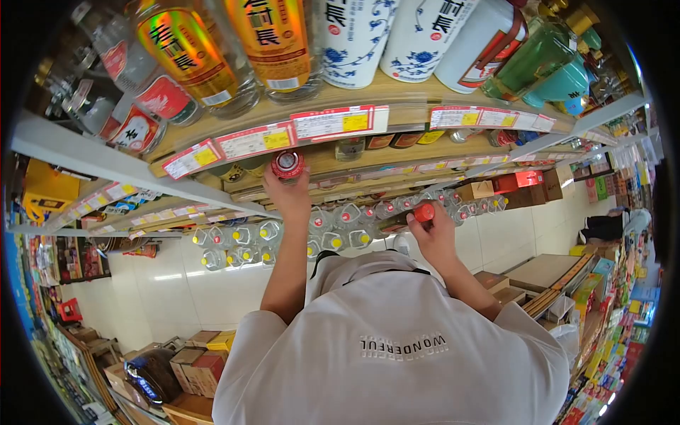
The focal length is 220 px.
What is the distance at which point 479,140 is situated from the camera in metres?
0.547

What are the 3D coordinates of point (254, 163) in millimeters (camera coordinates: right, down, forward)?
(-176, -106, 423)

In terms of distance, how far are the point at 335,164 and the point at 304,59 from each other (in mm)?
383

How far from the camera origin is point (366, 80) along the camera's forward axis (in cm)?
21.6

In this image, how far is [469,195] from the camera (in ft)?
4.063

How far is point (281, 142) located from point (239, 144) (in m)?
0.051

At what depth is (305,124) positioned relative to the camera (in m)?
0.231

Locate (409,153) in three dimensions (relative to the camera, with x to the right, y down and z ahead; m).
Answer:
(0.186, -0.158, 0.536)

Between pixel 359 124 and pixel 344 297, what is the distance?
0.267 metres

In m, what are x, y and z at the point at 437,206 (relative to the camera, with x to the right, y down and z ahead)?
(0.177, -0.013, 0.363)

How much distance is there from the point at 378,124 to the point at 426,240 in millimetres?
221

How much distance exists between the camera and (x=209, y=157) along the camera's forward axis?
236 millimetres

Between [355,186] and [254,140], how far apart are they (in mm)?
611

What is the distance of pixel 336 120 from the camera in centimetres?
23.2

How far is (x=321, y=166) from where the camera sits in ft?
1.748

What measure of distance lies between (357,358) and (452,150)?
573 mm

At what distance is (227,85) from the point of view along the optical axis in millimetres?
163

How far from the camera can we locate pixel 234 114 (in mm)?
218
